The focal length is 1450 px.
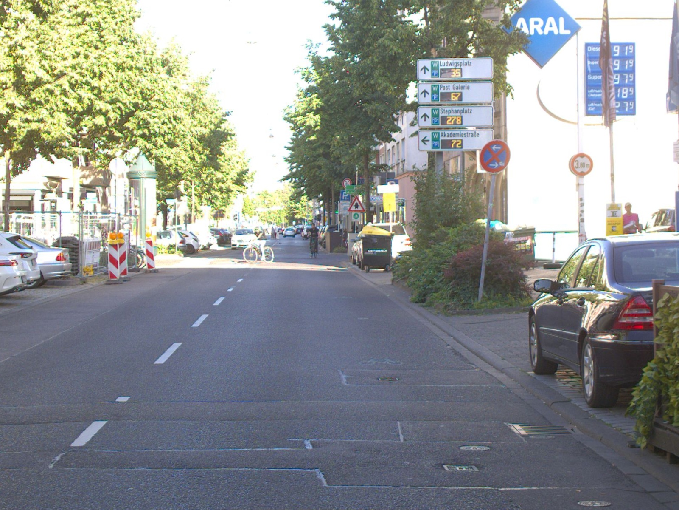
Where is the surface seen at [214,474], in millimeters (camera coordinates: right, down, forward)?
(-778, 1358, 9084)

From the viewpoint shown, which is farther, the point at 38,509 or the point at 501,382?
the point at 501,382

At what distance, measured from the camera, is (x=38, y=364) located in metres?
16.4

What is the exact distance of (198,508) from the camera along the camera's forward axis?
796 centimetres

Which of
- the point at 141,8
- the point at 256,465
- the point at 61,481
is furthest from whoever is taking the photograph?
the point at 141,8

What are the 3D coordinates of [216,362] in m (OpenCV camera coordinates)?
(-1.36, 1.18, 16.15)

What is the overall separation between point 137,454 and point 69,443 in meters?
0.79

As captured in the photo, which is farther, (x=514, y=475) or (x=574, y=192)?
(x=574, y=192)

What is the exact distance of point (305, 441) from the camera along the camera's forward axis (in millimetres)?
10388

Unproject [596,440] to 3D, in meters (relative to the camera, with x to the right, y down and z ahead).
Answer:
(1.90, 1.36, 10.79)

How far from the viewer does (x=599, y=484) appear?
29.1ft

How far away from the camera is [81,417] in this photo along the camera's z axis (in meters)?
11.8

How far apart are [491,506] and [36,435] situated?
160 inches

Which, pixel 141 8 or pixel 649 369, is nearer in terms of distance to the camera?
pixel 649 369

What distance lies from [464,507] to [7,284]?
22.0 meters

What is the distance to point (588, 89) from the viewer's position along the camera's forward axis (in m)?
47.1

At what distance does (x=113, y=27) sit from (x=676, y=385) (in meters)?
47.4

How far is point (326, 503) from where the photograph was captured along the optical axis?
26.7 ft

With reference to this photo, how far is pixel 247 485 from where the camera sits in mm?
8661

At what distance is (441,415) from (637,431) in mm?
1675

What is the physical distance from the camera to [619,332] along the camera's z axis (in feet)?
38.2

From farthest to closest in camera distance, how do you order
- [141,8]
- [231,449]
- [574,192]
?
[141,8]
[574,192]
[231,449]

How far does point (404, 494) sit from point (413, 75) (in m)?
27.9
